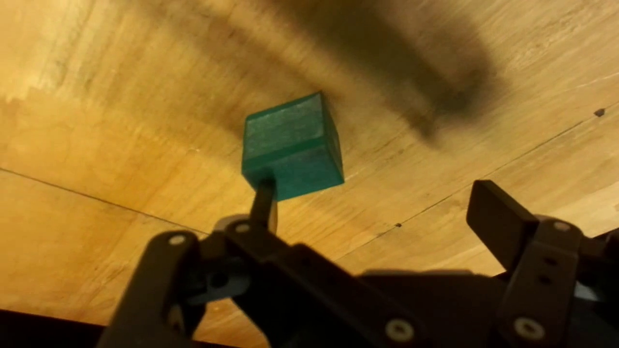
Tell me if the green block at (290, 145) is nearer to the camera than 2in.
no
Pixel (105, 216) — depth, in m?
I'd say 0.221m.
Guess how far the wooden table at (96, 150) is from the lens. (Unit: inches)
It's 7.2in away.
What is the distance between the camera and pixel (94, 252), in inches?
9.9in from the camera.
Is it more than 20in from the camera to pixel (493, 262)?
no
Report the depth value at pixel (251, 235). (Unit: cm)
It's about 10.9cm away.
